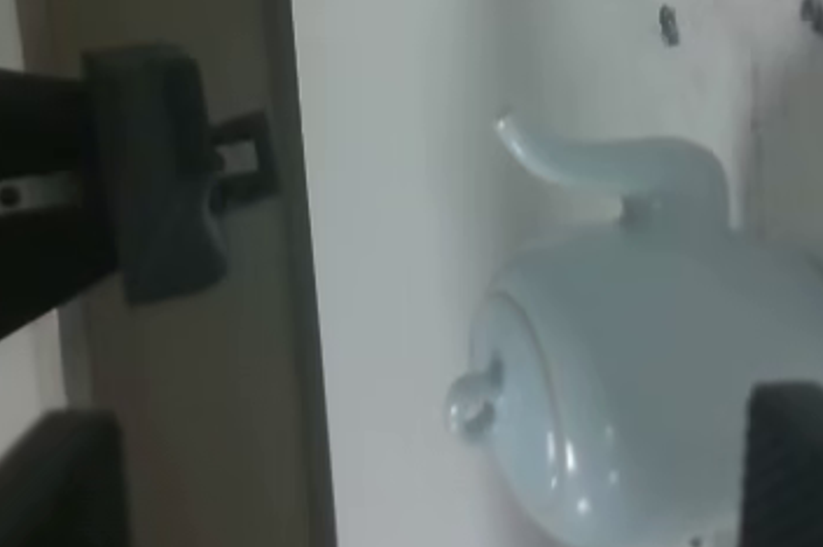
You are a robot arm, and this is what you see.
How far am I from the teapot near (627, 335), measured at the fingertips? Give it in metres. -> around 0.168m
